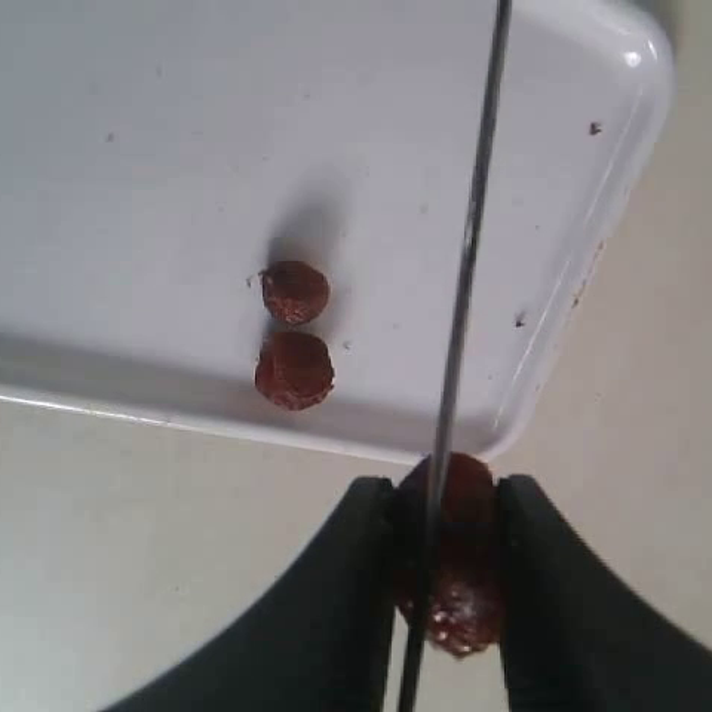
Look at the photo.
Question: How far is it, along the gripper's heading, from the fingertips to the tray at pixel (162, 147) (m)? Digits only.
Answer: 0.137

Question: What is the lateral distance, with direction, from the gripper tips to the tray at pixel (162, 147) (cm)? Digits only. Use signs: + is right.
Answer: -8.7

